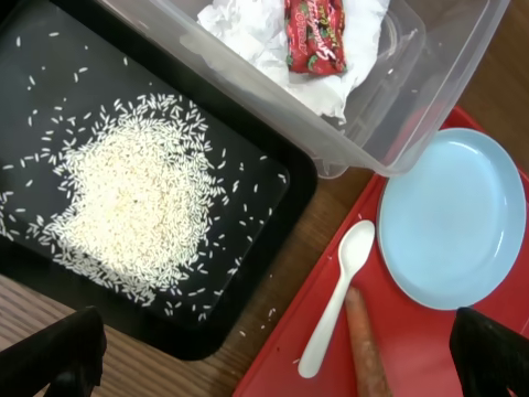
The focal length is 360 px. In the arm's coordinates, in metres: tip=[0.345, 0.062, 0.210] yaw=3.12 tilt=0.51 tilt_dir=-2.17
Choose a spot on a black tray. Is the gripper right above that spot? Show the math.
Black tray: pixel (257, 231)
Going straight down, the gripper lands at: (203, 229)
Offset right in the picture ≈ 0.048 m
Offset up in the picture ≈ -0.002 m
Picture right, in the arm's axes = (cos(yaw), sin(yaw)) = (cos(3.12), sin(3.12)) = (-1.000, 0.022)
Picture up, in the arm's axes = (-sin(yaw), cos(yaw)) = (-0.022, -1.000)
Move = offset right × picture right + offset up × picture up = 0.048 × (-1.000, 0.022) + (-0.002) × (-0.022, -1.000) = (-0.048, 0.003) m
New position = tip + move = (0.345, 0.062) + (-0.048, 0.003) = (0.297, 0.065) m
Distance to move = √((-0.048)² + 0.003²) = 0.048 m
Lined up (within 0.02 m)? 0.048 ≥ 0.02, so no
